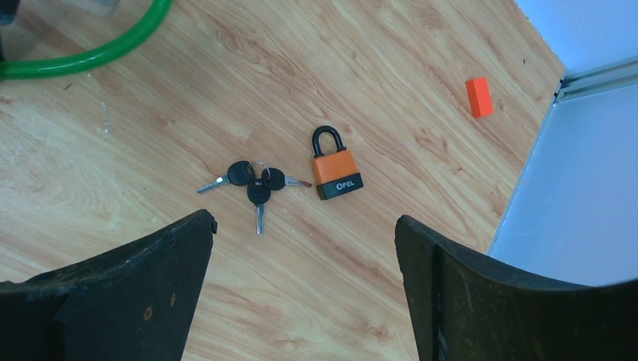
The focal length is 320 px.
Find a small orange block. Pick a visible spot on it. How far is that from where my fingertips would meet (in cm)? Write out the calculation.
Where the fingertips would meet: pixel (302, 217), depth ≈ 14.9 cm
Small orange block: pixel (475, 84), depth ≈ 41.9 cm
Forward = object depth - fingertip depth = 41.9 - 14.9 = 27.0 cm
Right of the fingertips ≈ 21.4 cm
Down from the fingertips ≈ -14.1 cm
Distance = √(forward² + right² + down²) = √(27.0² + 21.4² + (-14.1)²) = 37.2 cm
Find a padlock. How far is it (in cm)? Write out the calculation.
Location: (338, 177)
Edges: (320, 126), (342, 194)
Apparent size = √((342 - 320)² + (194 - 126)²) = 71 px
Physical size ≈ 7.3 cm
Distance from the camera = focal length × physical size / apparent size = 320 × 7.3 / 71 = 32.9 cm
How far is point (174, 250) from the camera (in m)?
0.11
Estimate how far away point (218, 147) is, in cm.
29.7
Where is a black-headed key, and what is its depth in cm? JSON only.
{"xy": [275, 180], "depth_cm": 30.9}
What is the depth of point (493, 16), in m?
0.46
